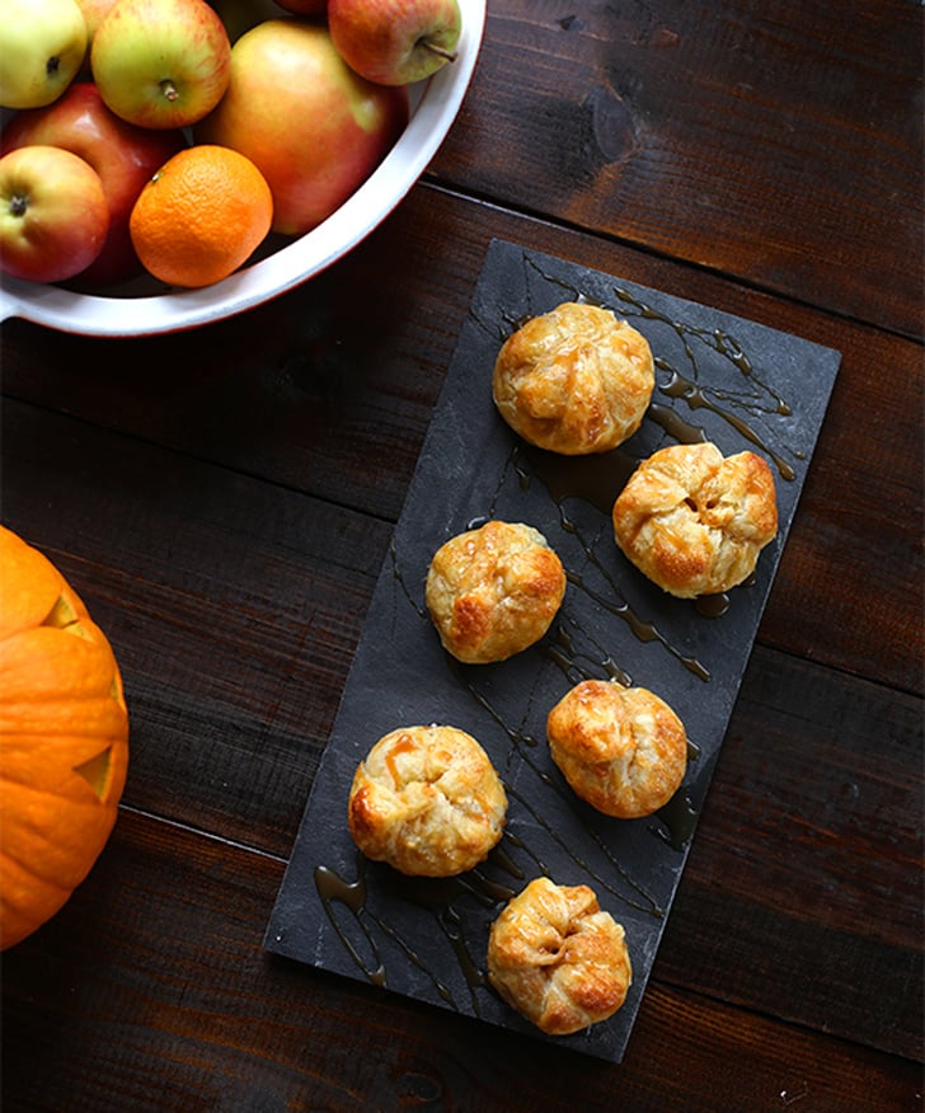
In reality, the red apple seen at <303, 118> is 8.7 cm wide.
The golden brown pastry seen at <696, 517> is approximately 8.0 cm in width.
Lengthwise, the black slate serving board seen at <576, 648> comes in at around 36.7 cm.
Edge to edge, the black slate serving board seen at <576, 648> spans 18.5 cm.
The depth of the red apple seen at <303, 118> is 81.6 cm.
